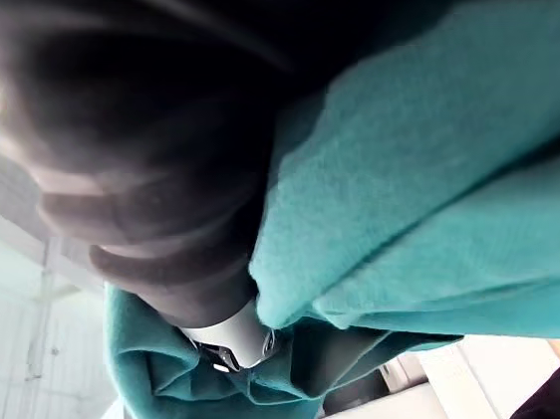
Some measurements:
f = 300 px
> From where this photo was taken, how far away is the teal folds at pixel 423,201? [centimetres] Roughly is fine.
6 cm.
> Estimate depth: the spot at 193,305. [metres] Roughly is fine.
0.07 m.
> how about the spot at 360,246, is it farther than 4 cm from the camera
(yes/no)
Yes.
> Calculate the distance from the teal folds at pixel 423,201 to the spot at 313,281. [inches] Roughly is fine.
1 in.
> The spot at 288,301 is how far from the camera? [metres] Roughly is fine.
0.07 m.
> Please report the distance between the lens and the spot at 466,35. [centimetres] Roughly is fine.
5 cm.
